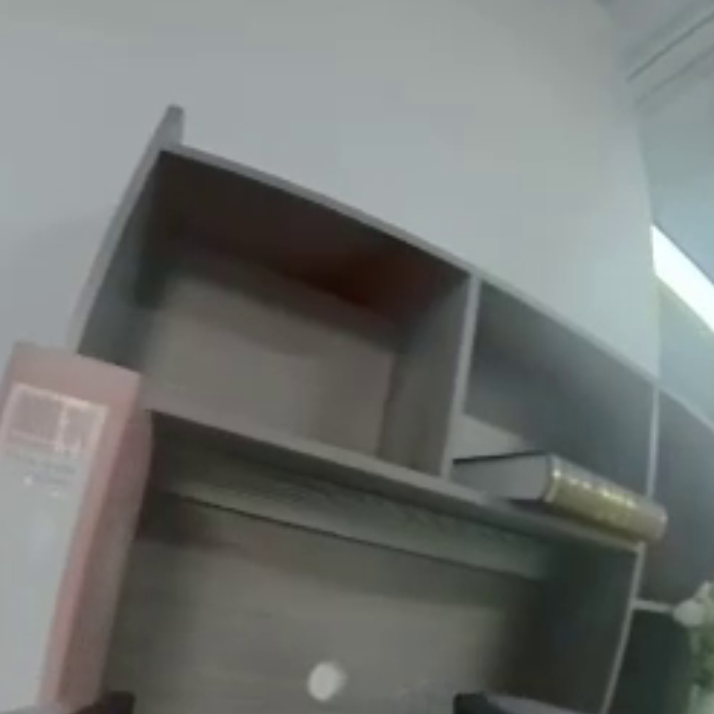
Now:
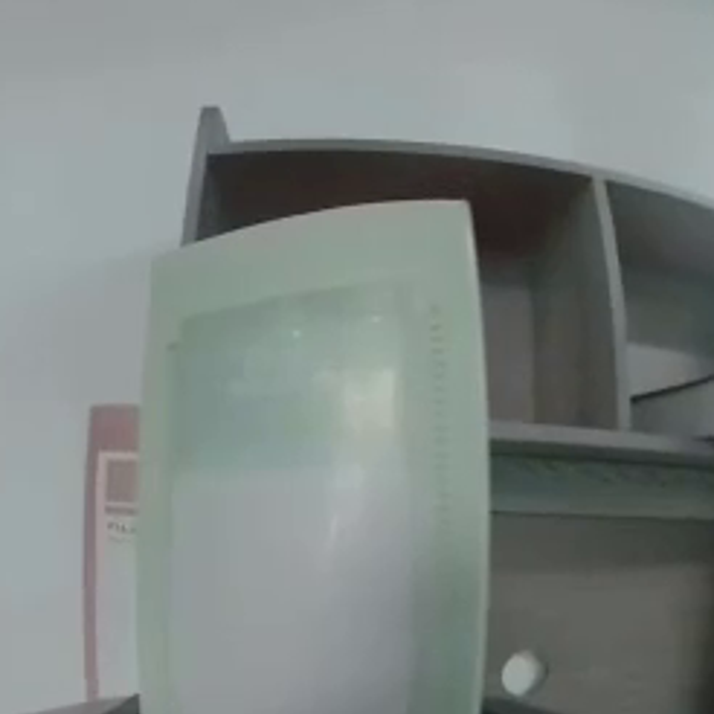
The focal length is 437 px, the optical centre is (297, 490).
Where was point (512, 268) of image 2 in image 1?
[385, 331]
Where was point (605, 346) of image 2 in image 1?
[442, 412]
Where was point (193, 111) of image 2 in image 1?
[161, 104]
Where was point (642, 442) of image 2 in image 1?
[467, 494]
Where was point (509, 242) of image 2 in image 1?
[389, 308]
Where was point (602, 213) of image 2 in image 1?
[470, 305]
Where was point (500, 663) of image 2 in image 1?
[310, 669]
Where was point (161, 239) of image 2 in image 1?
[80, 209]
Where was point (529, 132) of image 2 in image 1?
[433, 221]
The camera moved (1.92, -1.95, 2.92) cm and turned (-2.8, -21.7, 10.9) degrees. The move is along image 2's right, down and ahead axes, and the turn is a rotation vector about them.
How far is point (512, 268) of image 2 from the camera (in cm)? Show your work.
Same point in image 1: (385, 331)
Lens distortion: too large to triangulate
Depth by eye ≈ 38.8 cm
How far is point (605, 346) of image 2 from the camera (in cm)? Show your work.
Same point in image 1: (442, 412)
Lens distortion: too large to triangulate
Depth by eye ≈ 27.2 cm
